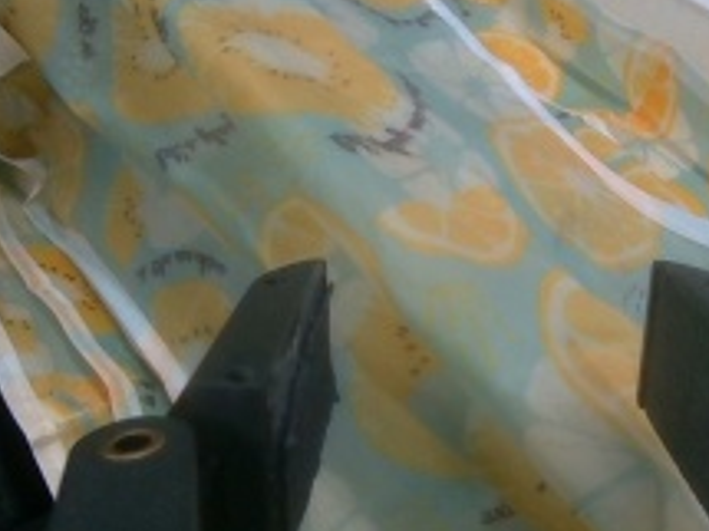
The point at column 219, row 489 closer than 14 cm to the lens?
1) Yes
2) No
1)
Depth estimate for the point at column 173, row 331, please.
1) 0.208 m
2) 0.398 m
1)
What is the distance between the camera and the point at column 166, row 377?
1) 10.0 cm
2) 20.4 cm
2)
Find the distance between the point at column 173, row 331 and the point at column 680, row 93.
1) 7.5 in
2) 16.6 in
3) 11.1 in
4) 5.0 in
1)
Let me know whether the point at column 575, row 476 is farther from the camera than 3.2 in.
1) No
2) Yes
2)
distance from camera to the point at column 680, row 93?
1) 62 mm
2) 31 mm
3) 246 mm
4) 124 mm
3)
